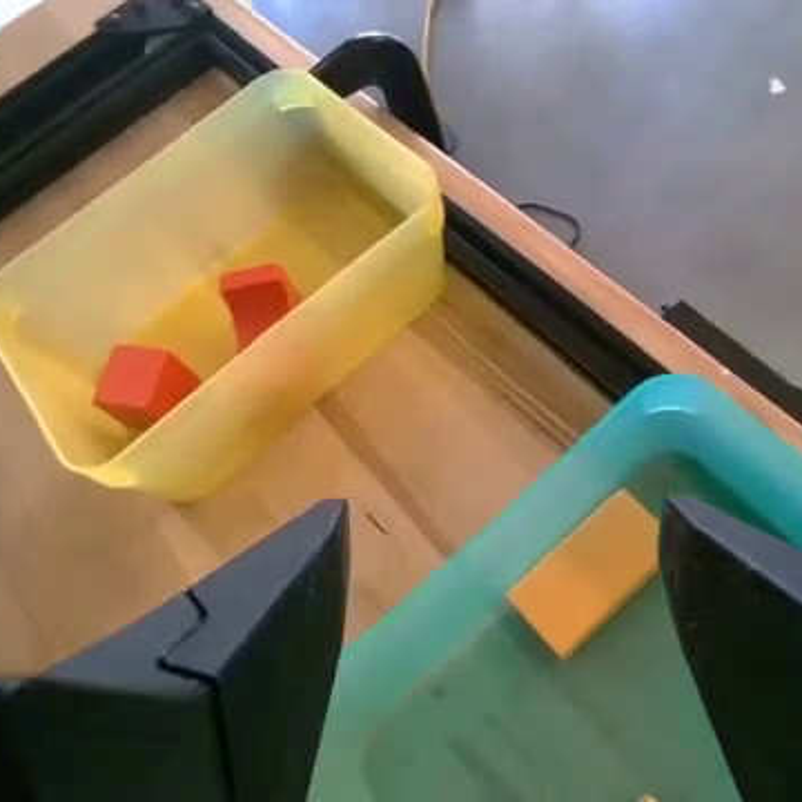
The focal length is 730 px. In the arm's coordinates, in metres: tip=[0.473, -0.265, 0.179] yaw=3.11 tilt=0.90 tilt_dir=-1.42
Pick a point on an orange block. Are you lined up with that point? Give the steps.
Orange block: at (145, 379)
Going straight down, the gripper lands at: (580, 696)
Offset right in the picture ≈ -0.178 m
Offset up in the picture ≈ 0.130 m
Picture right, in the arm's axes = (cos(yaw), sin(yaw)) = (cos(3.11), sin(3.11)) = (-1.000, 0.032)
Picture up, in the arm's axes = (-sin(yaw), cos(yaw)) = (-0.032, -1.000)
Move = offset right * picture right + offset up * picture up = -0.178 * (-1.000, 0.032) + 0.130 * (-0.032, -1.000) = (0.174, -0.136) m
Target = tip + move = (0.473, -0.265) + (0.174, -0.136) = (0.647, -0.401) m
Length of the move = sqrt(0.174^2 + (-0.136)^2) = 0.221 m
Lined up (within 0.02 m)? 0.221 >= 0.02, so no
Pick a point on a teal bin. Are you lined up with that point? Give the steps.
Teal bin: at (466, 720)
Going straight down, the gripper lands at: (580, 696)
Offset right in the picture ≈ -0.042 m
Offset up in the picture ≈ -0.007 m
Picture right, in the arm's axes = (cos(yaw), sin(yaw)) = (cos(3.11), sin(3.11)) = (-1.000, 0.032)
Picture up, in the arm's axes = (-sin(yaw), cos(yaw)) = (-0.032, -1.000)
Move = offset right * picture right + offset up * picture up = -0.042 * (-1.000, 0.032) + (-0.007) * (-0.032, -1.000) = (0.042, 0.006) m
Target = tip + move = (0.473, -0.265) + (0.042, 0.006) = (0.515, -0.259) m
Length of the move = sqrt(0.042^2 + 0.006^2) = 0.042 m
Lined up (within 0.02 m)? 0.042 >= 0.02, so no
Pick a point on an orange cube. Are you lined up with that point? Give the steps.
Orange cube: at (259, 297)
Going straight down, the gripper lands at: (580, 696)
Offset right in the picture ≈ -0.132 m
Offset up in the picture ≈ 0.173 m
Picture right, in the arm's axes = (cos(yaw), sin(yaw)) = (cos(3.11), sin(3.11)) = (-1.000, 0.032)
Picture up, in the arm's axes = (-sin(yaw), cos(yaw)) = (-0.032, -1.000)
Move = offset right * picture right + offset up * picture up = -0.132 * (-1.000, 0.032) + 0.173 * (-0.032, -1.000) = (0.126, -0.177) m
Target = tip + move = (0.473, -0.265) + (0.126, -0.177) = (0.599, -0.442) m
Length of the move = sqrt(0.126^2 + (-0.177)^2) = 0.217 m
Lined up (within 0.02 m)? 0.217 >= 0.02, so no
